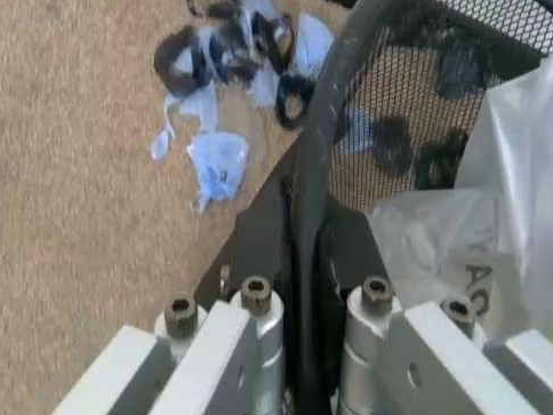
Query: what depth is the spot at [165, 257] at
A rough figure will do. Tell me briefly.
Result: It's roughly 358 mm from the lens.
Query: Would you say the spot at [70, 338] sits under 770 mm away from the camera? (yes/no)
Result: Yes
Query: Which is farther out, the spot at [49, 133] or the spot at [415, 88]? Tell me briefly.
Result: The spot at [415, 88].
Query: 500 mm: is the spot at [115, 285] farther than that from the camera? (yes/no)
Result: No
